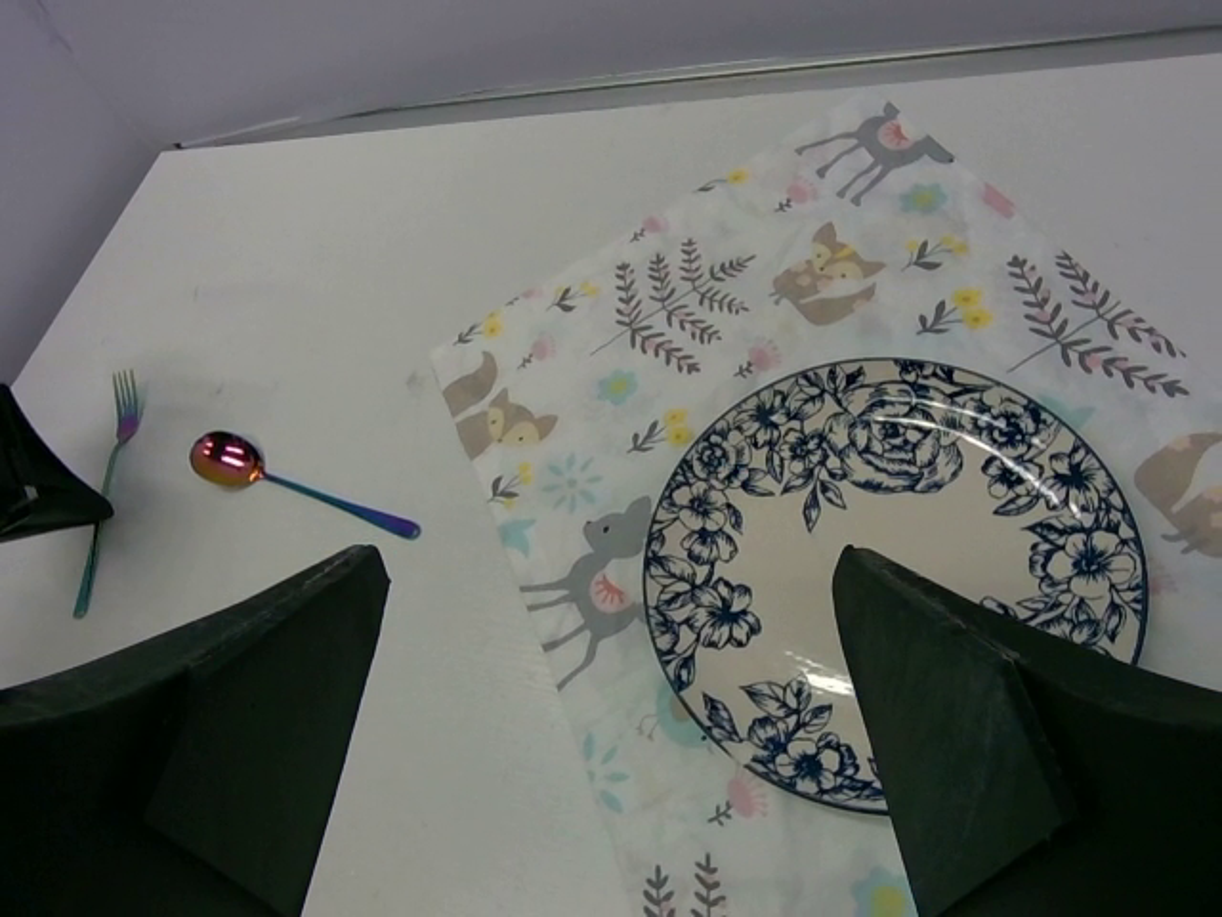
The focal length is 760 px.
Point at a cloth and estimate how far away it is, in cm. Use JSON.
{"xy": [850, 243], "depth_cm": 45.0}
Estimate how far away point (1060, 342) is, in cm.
37.7
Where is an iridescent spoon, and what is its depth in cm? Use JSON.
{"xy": [226, 459], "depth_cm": 53.0}
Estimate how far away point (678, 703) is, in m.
0.363
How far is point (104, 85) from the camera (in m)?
0.800
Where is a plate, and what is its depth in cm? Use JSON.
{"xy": [923, 463], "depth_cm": 36.8}
